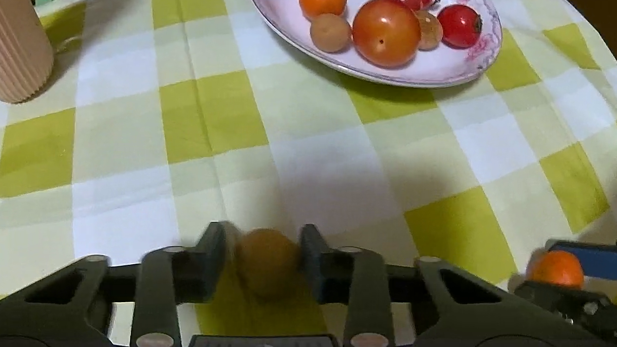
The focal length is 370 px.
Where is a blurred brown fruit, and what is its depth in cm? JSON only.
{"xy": [267, 267], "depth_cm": 15.3}
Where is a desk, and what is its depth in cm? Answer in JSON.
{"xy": [217, 134], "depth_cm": 20.4}
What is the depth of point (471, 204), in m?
0.184
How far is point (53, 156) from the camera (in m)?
0.192
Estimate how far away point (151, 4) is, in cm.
26.2
